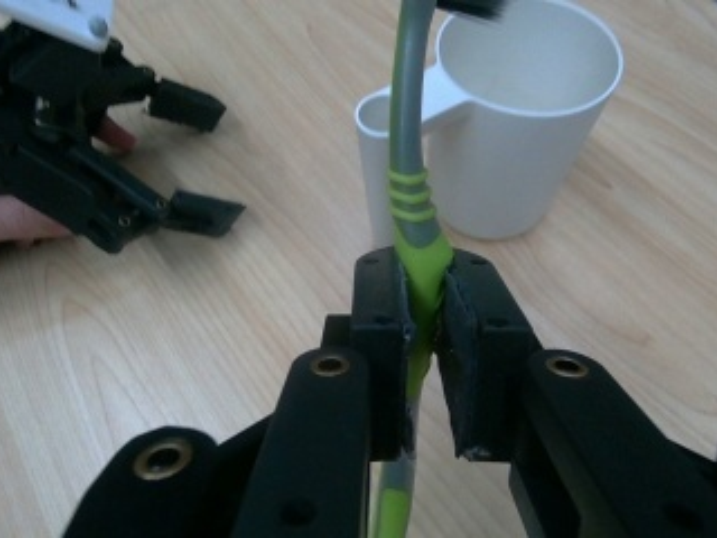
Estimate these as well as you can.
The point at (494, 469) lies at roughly 8.5 inches from the camera.
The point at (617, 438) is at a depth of 2.2 inches.
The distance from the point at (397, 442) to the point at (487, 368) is 0.8 inches.
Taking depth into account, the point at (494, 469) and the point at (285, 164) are 8.1 inches apart.
